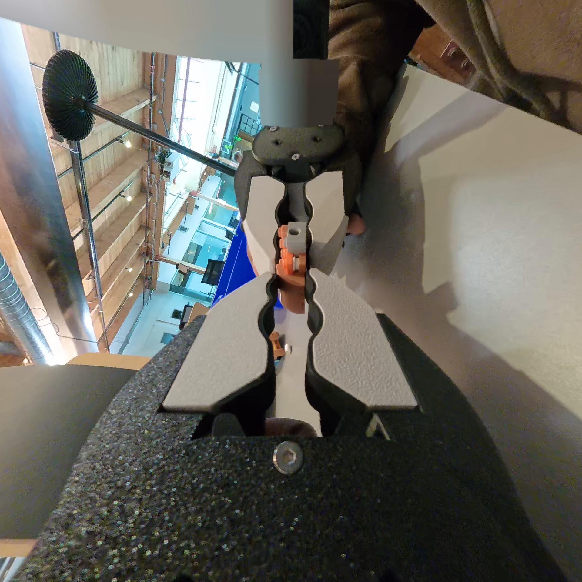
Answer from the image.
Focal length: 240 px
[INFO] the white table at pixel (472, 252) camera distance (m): 0.132
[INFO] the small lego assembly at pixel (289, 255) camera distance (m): 0.127
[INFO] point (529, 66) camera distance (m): 0.108
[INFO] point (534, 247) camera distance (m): 0.106
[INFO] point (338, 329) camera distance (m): 0.087
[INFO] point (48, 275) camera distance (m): 2.902
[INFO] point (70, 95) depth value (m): 1.243
